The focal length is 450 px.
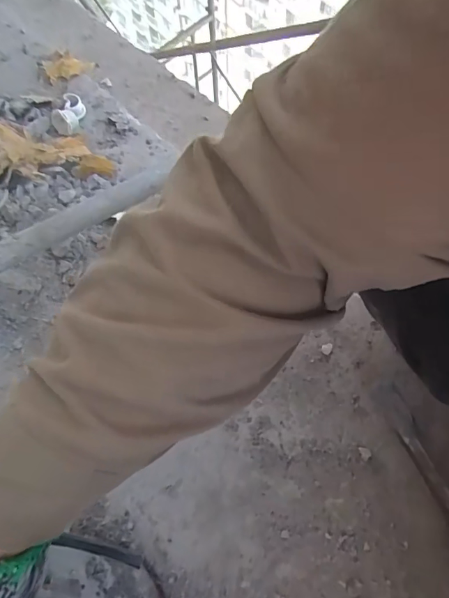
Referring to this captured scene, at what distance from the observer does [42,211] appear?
0.451 metres

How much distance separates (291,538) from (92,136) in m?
0.475

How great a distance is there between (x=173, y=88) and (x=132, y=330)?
0.760m

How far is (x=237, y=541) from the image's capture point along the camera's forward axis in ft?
1.214

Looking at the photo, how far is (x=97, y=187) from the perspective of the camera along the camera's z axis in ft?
1.589

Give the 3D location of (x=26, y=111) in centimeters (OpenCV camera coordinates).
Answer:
(-23.4, -22.3, 52.8)

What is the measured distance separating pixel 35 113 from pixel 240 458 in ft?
1.490

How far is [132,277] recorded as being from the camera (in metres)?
0.205

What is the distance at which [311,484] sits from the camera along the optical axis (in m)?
0.388

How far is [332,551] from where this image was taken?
366mm

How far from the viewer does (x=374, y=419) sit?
0.407 m

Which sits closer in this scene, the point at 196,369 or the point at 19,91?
the point at 196,369

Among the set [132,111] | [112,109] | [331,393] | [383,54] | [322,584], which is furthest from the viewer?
[132,111]

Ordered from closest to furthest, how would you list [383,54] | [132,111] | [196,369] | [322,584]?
[383,54] → [196,369] → [322,584] → [132,111]

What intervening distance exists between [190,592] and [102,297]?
0.275m

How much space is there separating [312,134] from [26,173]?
14.84 inches

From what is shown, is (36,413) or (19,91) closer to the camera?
(36,413)

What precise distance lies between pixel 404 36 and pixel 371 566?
0.377 meters

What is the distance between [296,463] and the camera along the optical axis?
393 millimetres

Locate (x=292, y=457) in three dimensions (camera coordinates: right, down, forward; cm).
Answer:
(6.0, 14.1, 39.5)

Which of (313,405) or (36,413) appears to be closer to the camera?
(36,413)

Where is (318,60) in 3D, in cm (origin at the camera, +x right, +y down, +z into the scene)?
(3.6, -9.2, 17.2)

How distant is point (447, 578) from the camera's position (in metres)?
0.358
